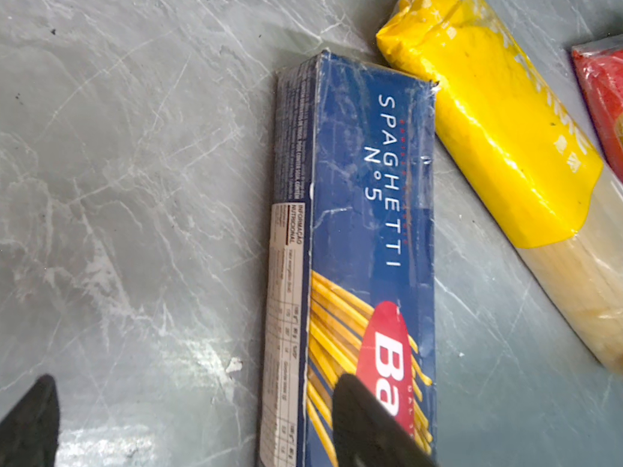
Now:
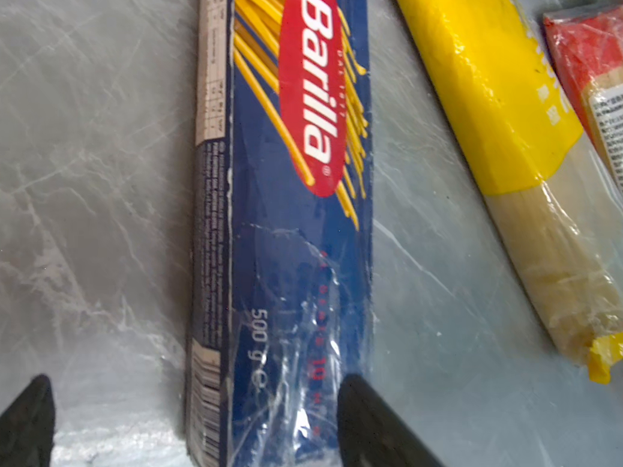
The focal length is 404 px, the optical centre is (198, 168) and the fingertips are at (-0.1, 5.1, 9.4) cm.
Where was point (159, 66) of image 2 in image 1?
[202, 89]
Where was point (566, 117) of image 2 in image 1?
[587, 159]
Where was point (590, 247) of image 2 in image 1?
out of view
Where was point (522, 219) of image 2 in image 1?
[557, 266]
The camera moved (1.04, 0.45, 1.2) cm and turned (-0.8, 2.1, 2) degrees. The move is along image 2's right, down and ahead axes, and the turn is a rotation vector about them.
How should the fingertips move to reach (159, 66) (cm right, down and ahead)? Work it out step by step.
In image 1: (202, 89)
Lens distortion: small
With the camera's turn undone = (202, 89) rotated by (0.8, -2.1, -2) degrees = (184, 83)
Shift in x = 184 - 159 = 25 px
Pixels from centre = 184 - 198 = -14 px
Depth = (focal length * move right - pixels from centre * move ahead) / shift = (404 * 1.04 - (-14) * 1.2) / 25 = (420.16 - (-16.8)) / 25 = 436.96 / 25 = 17.5 cm
Right of the camera ~ -1.7 cm
Down from the camera ~ -4.1 cm
Offset = (right, down, depth) - fingertips = (-1.7, -4.1, 17.5) - (-0.1, 5.1, 9.4) = (-1.6, -9.2, 8.1) cm
Between the fingers? no
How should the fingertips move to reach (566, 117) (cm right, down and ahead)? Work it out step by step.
In image 1: (587, 159)
Lens distortion: small, but non-square pixels can throw off triangulation
Depth by eye ~ 22.5 cm
Right of the camera ~ 20.6 cm
Down from the camera ~ -2.7 cm
Offset = (right, down, depth) - fingertips = (20.6, -2.7, 22.5) - (-0.1, 5.1, 9.4) = (20.7, -7.8, 13.1) cm
Between the fingers? no
